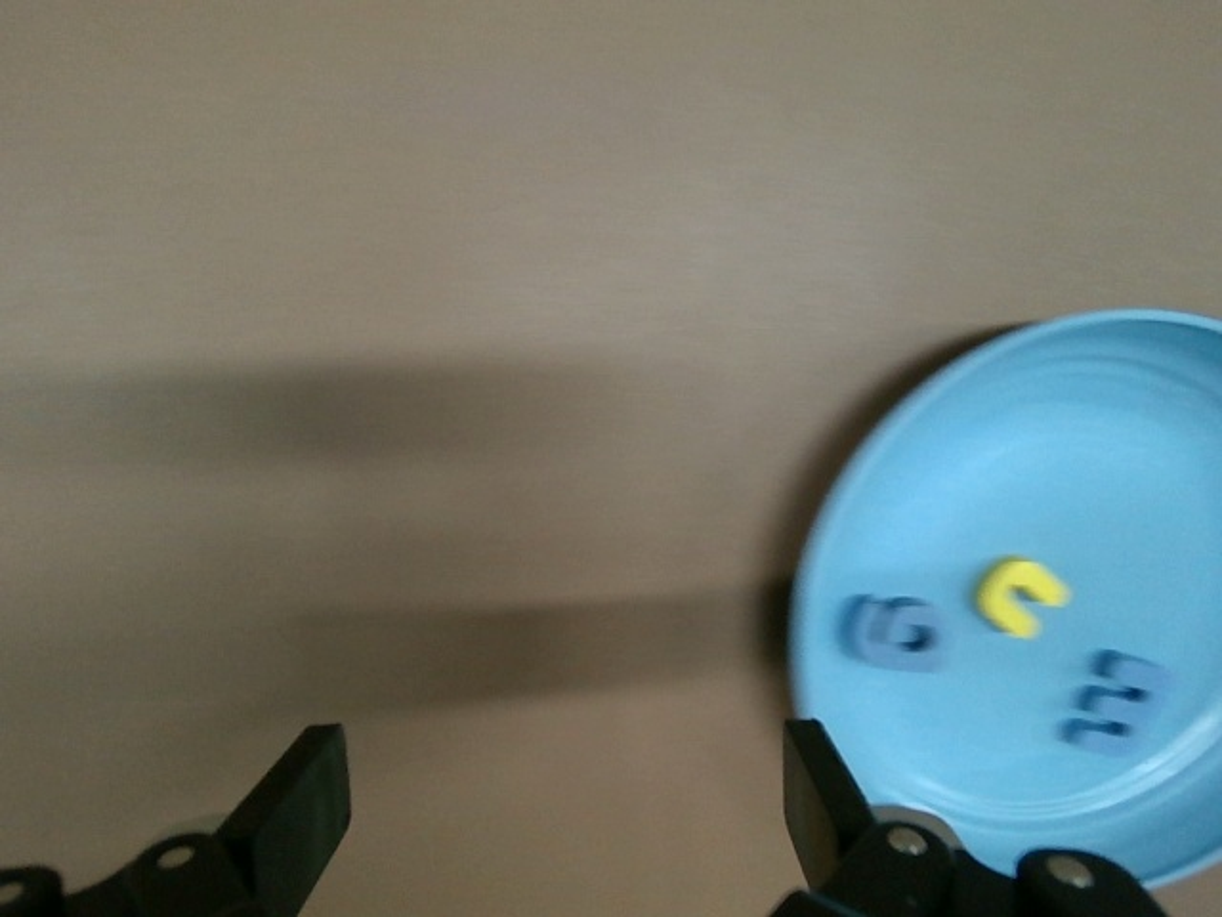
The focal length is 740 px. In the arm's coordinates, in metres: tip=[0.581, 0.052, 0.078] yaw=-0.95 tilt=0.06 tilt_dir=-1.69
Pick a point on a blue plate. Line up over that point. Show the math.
Blue plate: at (1062, 447)
Spot straight below the gripper: (568, 603)
Gap right in the picture ~ 0.163 m
Gap up in the picture ~ 0.049 m
Picture right, in the arm's axes = (cos(yaw), sin(yaw)) = (cos(-0.95), sin(-0.95)) = (0.582, -0.813)
Picture up, in the arm's axes = (-sin(yaw), cos(yaw)) = (0.813, 0.582)
Move = gap right * picture right + gap up * picture up = 0.163 * (0.582, -0.813) + 0.049 * (0.813, 0.582) = (0.135, -0.104) m
Target = tip + move = (0.581, 0.052) + (0.135, -0.104) = (0.716, -0.052) m
Distance to move = sqrt(0.135**2 + (-0.104)**2) = 0.170 m
Lined up to begin with (within 0.02 m)? 0.170 >= 0.02, so no
